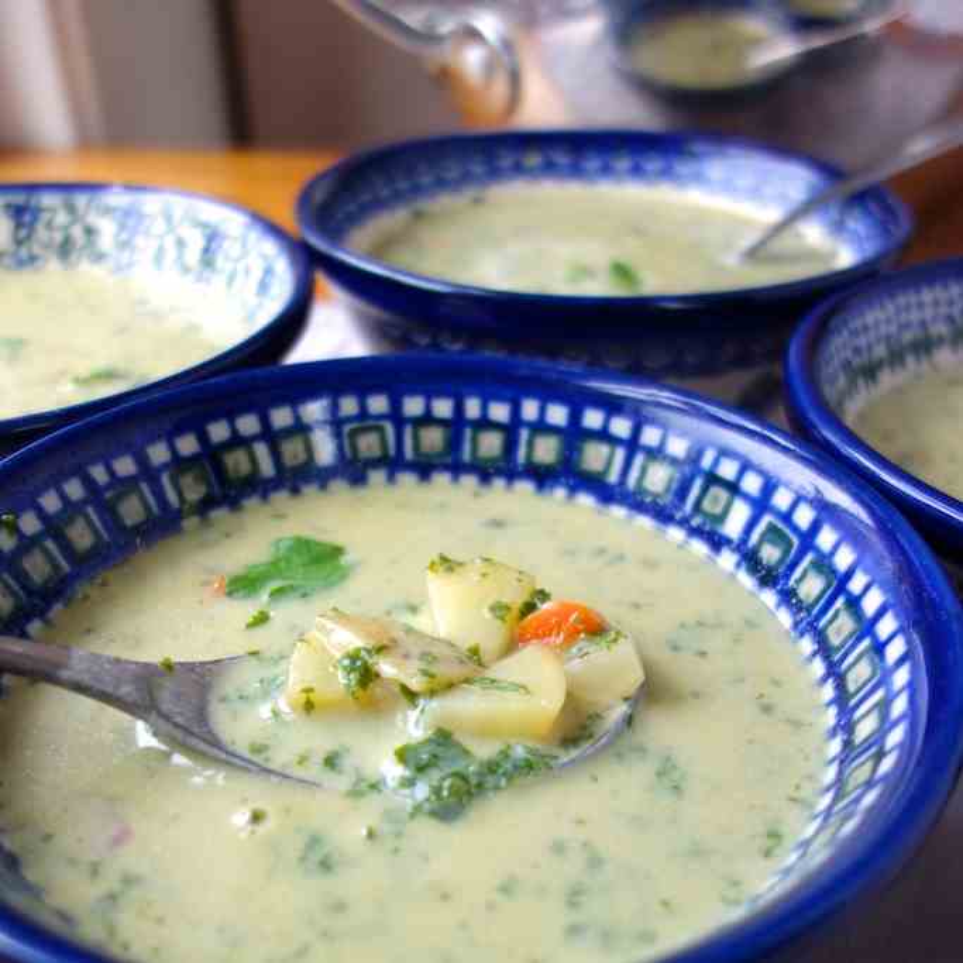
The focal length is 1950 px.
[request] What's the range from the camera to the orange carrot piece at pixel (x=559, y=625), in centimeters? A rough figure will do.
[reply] 33
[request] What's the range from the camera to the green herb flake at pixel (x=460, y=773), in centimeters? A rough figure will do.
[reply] 31
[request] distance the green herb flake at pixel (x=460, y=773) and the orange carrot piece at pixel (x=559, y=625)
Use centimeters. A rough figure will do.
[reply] 4
